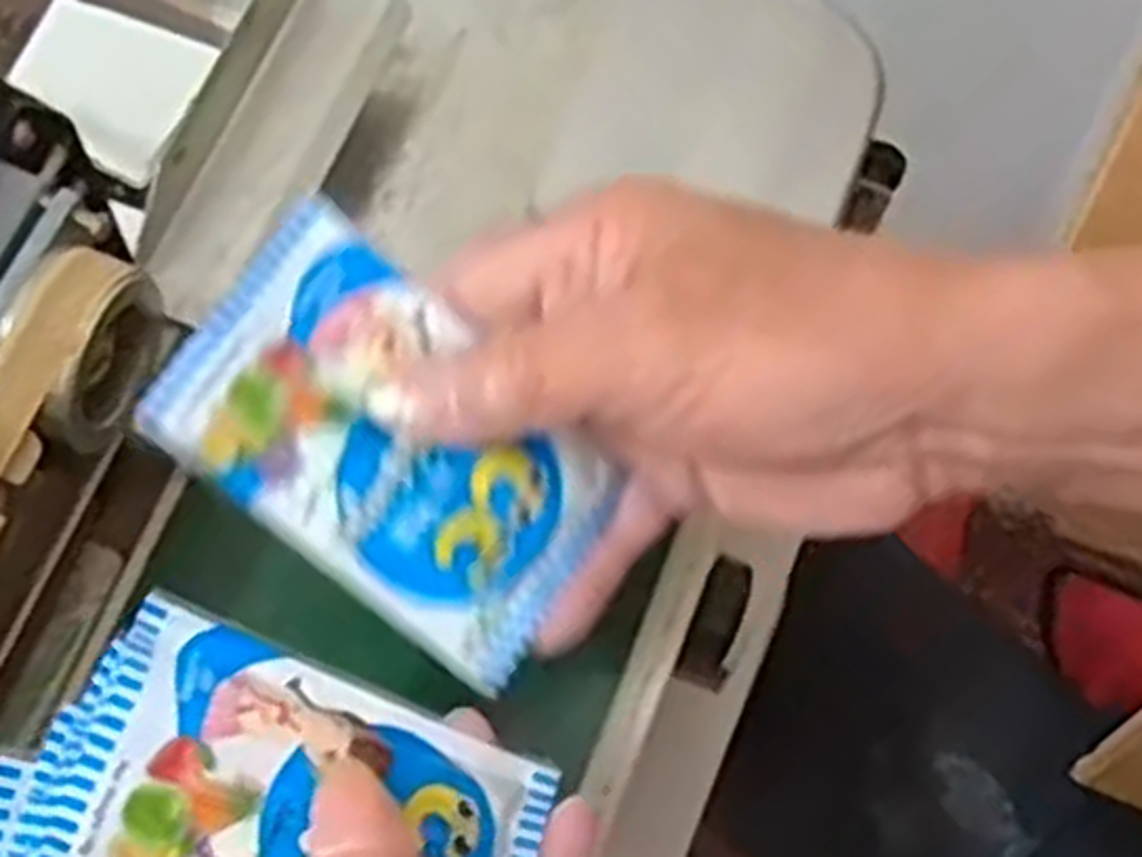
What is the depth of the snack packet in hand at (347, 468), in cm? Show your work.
Opposite edges: (211, 310), (569, 585)
Real size: about 10.4 cm
Apparent size = sqrt((569 - 211)^2 + (585 - 310)^2) = 451 px
Focal length: about 1390 px
Distance from the camera = focal length * real size / apparent size = 1390 * 10.4 / 451 = 32.1 cm
